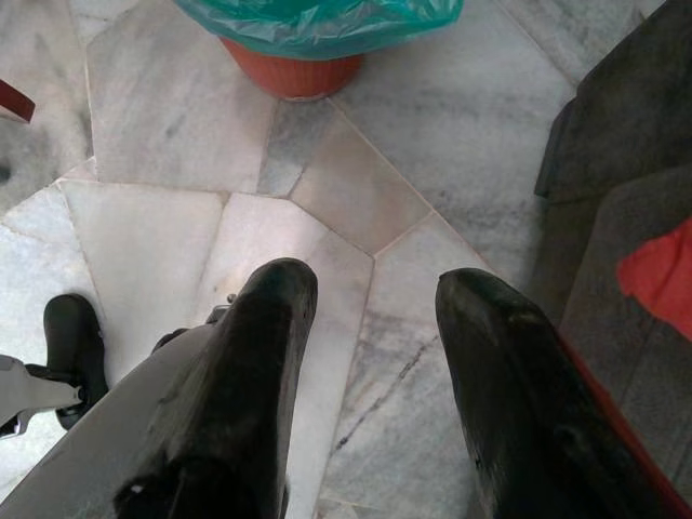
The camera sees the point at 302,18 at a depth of 36.7 centimetres.
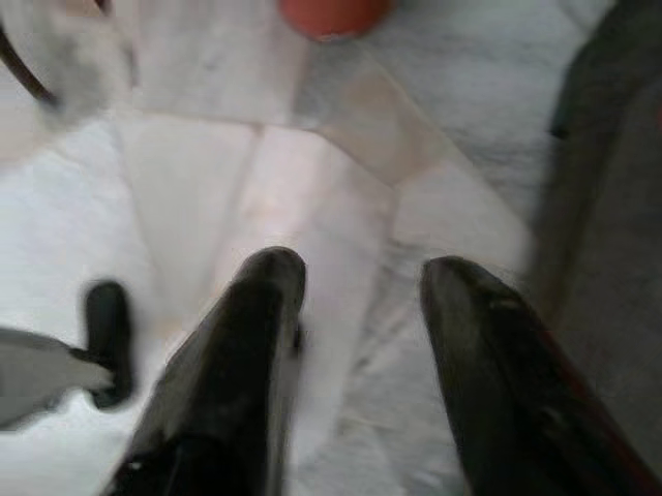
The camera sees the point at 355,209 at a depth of 65.8 centimetres.
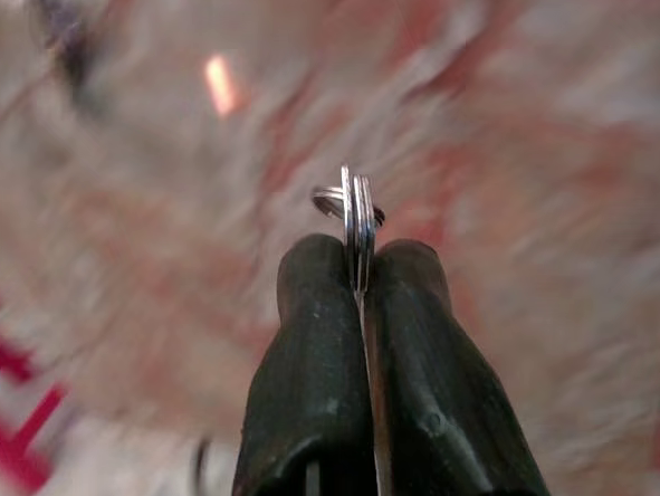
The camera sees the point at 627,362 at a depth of 35.4 centimetres.
